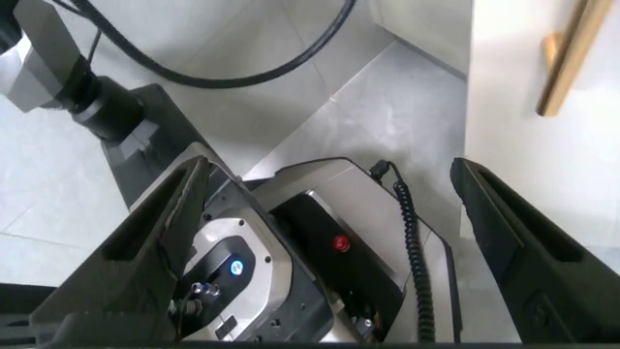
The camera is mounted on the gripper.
> If you stretched a string from point 340,70 straight to point 232,160, how long would it be? Don't use digits.
forty centimetres
> how far between point 442,109 and point 244,246
Don't use digits.
sixty-three centimetres
> Which one is more in the foreground, point 82,158 or point 244,246?
point 244,246
> If you stretched a string from point 283,200 straight to point 82,158, how long would it be? Don't use digits.
forty centimetres
